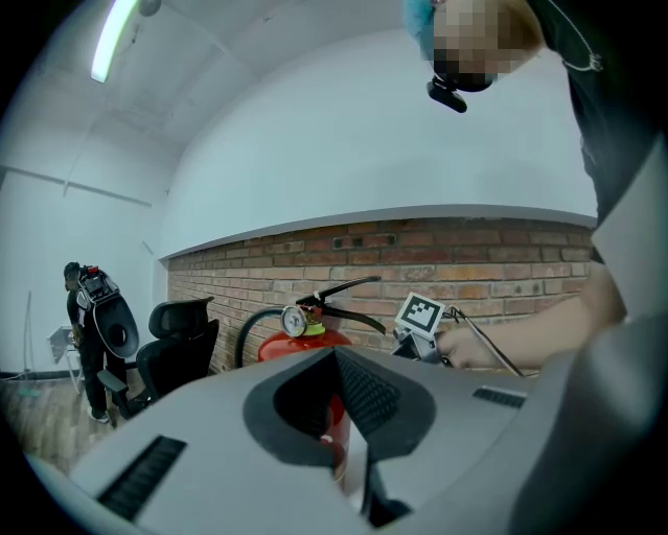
How far into the scene is the extinguisher at pixel 296,344, counting from the camera? Answer in millimetres. Roughly is fine. 174 millimetres
The gauge at pixel 292,322 nearer to the lens than the surface at 203,294? Answer yes or no. yes
Give me the range from the camera to the surface at 296,183. Answer in millimetres. Roughly is fine. 512 millimetres
what depth is the surface at 443,359 at
Answer in millimetres. Roughly is fine. 199 millimetres
Which sits in front relative to the camera, the surface at 362,160 or the surface at 378,247? the surface at 362,160
What depth would a depth sensor at the camera report for the surface at 445,225? Answer in millimetres. Roughly is fine. 459 millimetres
How far does the camera sit from the surface at 384,335? Answer in millimetres. Roughly is fine. 506 millimetres
